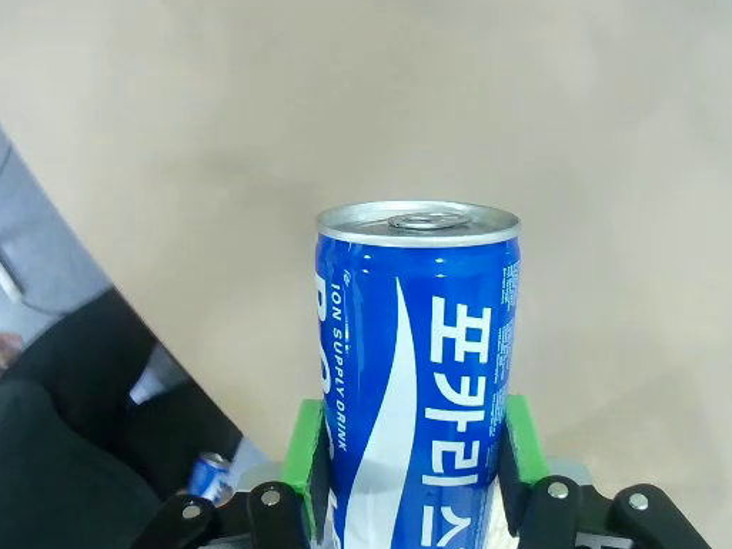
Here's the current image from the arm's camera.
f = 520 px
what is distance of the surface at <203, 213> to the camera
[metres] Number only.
0.422
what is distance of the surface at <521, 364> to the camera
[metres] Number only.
0.419
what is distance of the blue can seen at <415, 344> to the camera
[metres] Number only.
0.108
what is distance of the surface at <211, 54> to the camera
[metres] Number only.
0.375
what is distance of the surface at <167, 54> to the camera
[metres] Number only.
0.380
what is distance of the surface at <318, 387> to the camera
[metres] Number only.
0.462
